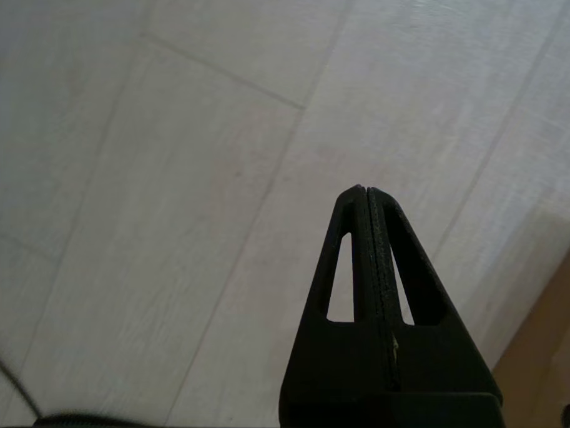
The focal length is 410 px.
From the camera's point of view, which is nearer: pixel <389, 185> or pixel <24, 135>?
pixel <389, 185>
Estimate, in the real 3D scene, the distance from pixel <389, 185> to pixel <199, 79>. Use inches. Digits only.
9.7
Along the viewing direction, how far away is pixel <199, 79>? Use inches. Digits only.
18.7
What's the range from the camera to pixel <57, 207>? Use inches. Digits only.
20.9
how far away is pixel <142, 277> from the camera in this shot
Use inches. Digits only.
20.6
Give me the range from the camera to pixel <294, 217>. Use inches. Digits only.
18.5
